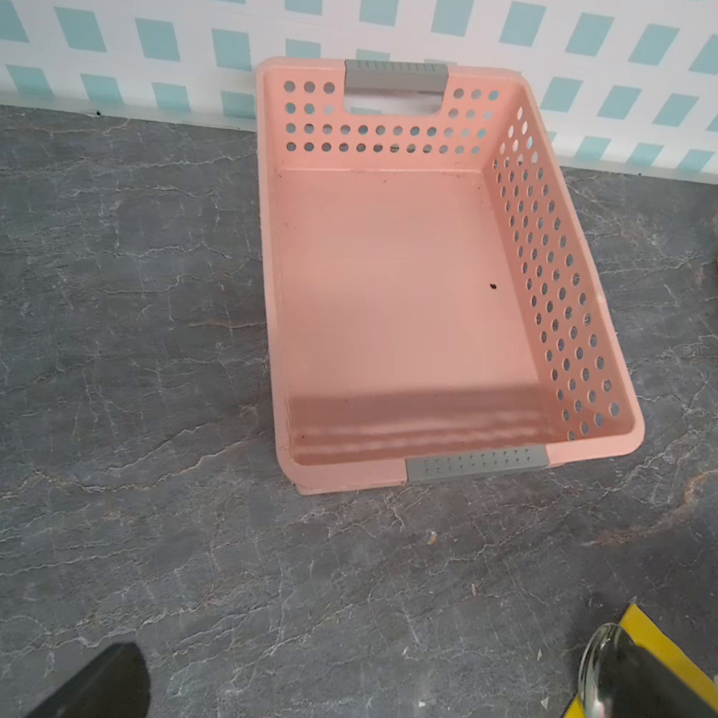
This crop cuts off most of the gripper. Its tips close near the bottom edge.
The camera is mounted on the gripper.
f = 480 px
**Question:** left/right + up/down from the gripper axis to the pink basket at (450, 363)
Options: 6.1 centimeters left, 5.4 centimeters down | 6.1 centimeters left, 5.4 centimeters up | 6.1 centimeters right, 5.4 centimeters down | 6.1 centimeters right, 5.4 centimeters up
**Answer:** 6.1 centimeters right, 5.4 centimeters down

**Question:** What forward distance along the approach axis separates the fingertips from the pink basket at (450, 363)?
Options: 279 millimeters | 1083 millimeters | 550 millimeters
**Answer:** 279 millimeters

